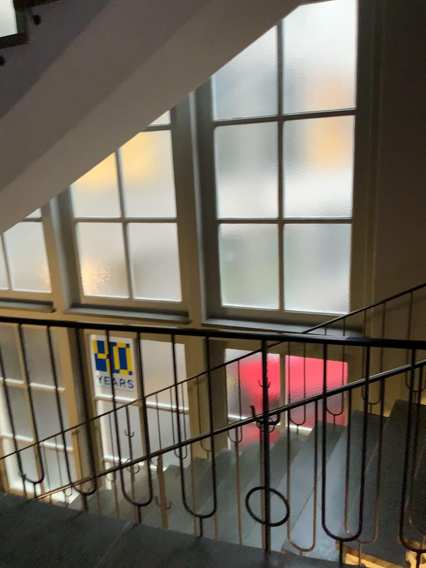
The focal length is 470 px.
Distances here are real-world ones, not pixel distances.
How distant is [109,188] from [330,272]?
2372 mm

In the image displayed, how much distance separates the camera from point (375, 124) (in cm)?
361

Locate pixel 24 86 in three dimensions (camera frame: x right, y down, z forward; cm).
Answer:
(-103, -105, 259)

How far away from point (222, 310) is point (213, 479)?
2.76 meters

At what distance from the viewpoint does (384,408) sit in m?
3.54

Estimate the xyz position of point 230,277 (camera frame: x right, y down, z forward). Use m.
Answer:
(0.18, 0.00, 4.58)

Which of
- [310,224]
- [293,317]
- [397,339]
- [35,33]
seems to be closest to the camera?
[35,33]

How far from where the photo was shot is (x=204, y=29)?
264 centimetres

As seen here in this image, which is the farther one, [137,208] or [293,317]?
[137,208]

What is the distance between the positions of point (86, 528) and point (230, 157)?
10.5 feet

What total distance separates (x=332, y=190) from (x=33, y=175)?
241cm

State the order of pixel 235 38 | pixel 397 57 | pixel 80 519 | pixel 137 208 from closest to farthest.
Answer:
pixel 80 519 < pixel 235 38 < pixel 397 57 < pixel 137 208

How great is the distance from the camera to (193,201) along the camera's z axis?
4.37m

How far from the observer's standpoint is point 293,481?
315 centimetres

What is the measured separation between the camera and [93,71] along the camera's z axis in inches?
102

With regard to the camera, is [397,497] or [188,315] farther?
[188,315]

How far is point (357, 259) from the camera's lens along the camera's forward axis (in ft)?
13.3

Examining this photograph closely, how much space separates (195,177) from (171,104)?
95 centimetres

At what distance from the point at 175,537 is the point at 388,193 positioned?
111 inches

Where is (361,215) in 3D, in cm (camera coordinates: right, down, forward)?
(125, -52, 393)

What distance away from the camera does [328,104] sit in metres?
3.88

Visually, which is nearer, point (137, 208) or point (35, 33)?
point (35, 33)

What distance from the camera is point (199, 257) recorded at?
4.53m
